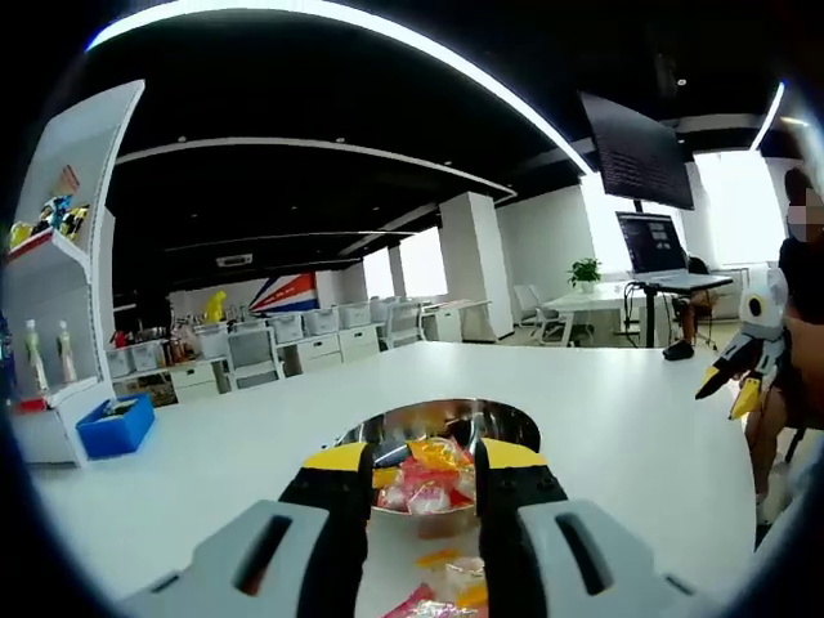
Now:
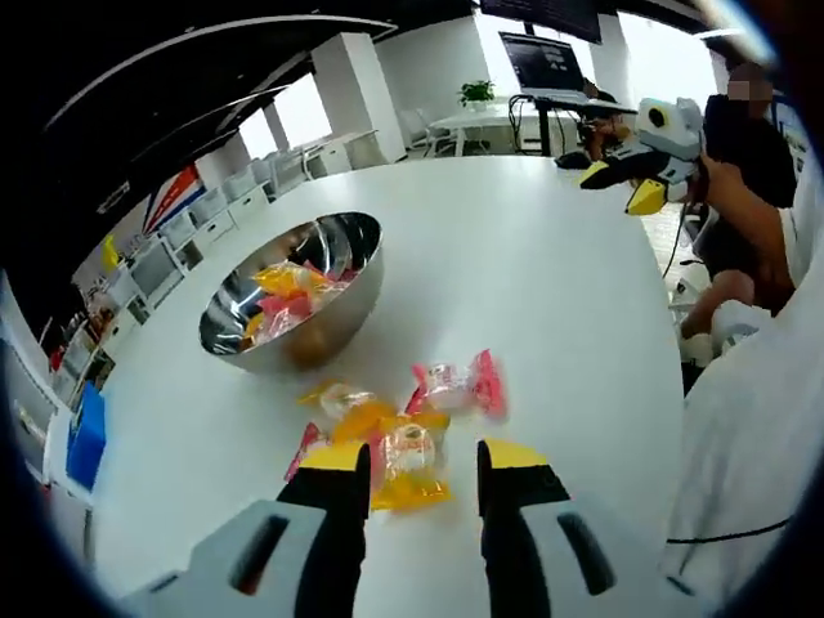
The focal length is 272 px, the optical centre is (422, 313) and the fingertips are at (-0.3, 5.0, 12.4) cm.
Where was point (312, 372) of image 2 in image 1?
[429, 539]
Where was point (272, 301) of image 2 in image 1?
[414, 468]
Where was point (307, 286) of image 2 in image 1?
[459, 465]
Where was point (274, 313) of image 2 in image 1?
[418, 481]
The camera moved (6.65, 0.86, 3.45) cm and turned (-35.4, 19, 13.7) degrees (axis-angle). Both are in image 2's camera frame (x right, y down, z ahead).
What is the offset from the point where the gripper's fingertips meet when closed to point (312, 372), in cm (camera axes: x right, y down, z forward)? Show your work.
In image 1: (429, 539)
Lens distortion: too large to triangulate
Depth: about 24.2 cm
Right of the camera: about -10.6 cm
Down from the camera: about 5.7 cm
Offset = (right, down, depth) - fingertips = (-10.6, 5.7, 24.2) - (-0.3, 5.0, 12.4) = (-10.3, 0.7, 11.8) cm
Is that point where the fingertips would close? no
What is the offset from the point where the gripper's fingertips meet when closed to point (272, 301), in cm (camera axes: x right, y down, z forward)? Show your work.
In image 1: (414, 468)
Lens distortion: too large to triangulate
Depth: about 21.4 cm
Right of the camera: about -13.2 cm
Down from the camera: about -1.0 cm
Offset = (right, down, depth) - fingertips = (-13.2, -1.0, 21.4) - (-0.3, 5.0, 12.4) = (-12.9, -6.0, 9.0) cm
Is that point where the fingertips would close? no
